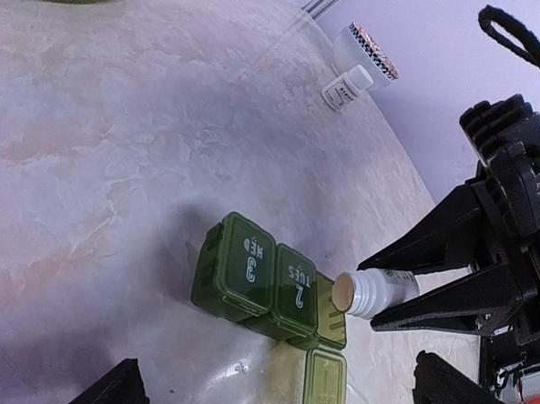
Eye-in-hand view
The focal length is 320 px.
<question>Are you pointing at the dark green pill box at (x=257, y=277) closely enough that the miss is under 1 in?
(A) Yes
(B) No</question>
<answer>(A)</answer>
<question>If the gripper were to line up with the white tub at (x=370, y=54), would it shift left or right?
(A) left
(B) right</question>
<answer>(B)</answer>
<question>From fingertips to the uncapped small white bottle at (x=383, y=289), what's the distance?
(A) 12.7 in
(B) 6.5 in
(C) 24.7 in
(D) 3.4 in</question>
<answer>(D)</answer>
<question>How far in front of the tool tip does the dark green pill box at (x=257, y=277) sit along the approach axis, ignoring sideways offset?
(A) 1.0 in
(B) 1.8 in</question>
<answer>(B)</answer>
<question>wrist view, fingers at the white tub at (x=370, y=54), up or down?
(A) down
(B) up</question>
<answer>(B)</answer>
